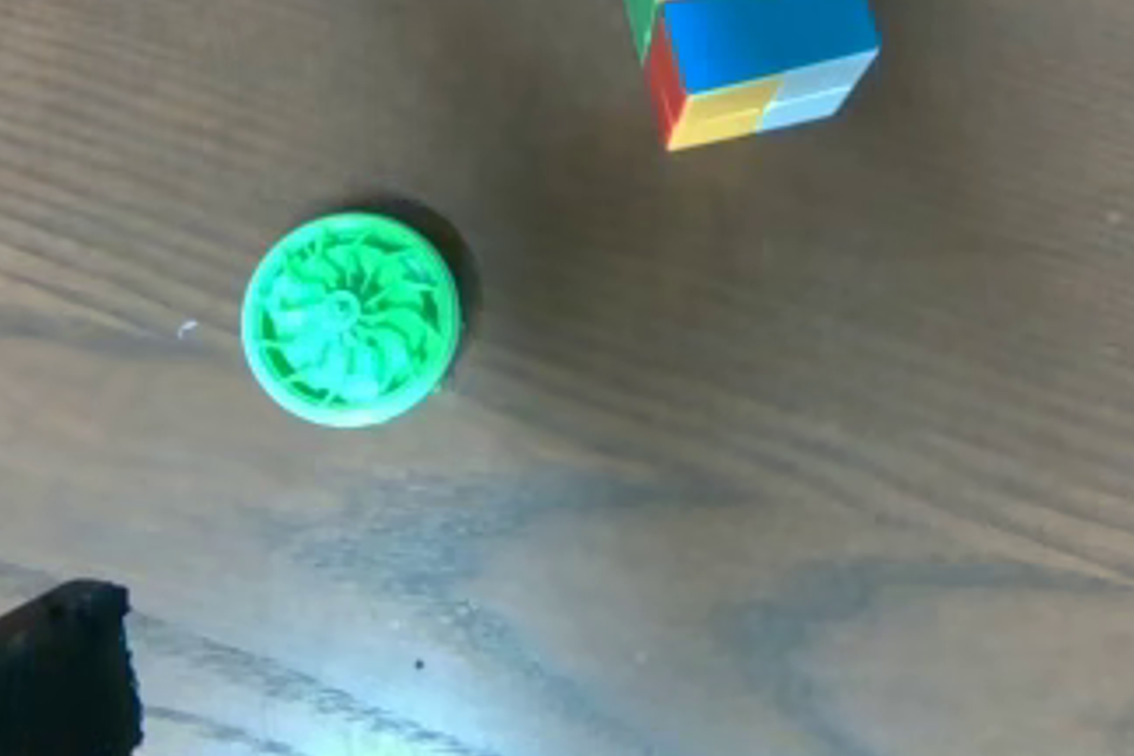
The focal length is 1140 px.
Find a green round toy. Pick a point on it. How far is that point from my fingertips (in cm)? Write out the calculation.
Where the fingertips would meet: at (649, 646), depth ≈ 9.5 cm
Green round toy: at (351, 313), depth ≈ 27.2 cm
Forward = object depth − fingertip depth = 27.2 − 9.5 = 17.7 cm
Right of the fingertips ≈ -7.3 cm
Down from the fingertips ≈ -1.7 cm
Distance = √(forward² + right² + down²) = √(17.7² + (-7.3)² + (-1.7)²) = 19.2 cm
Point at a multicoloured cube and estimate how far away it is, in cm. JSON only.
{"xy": [747, 1], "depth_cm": 27.0}
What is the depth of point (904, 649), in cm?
29.2
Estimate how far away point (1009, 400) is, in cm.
30.8
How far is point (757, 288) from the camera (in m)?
0.307
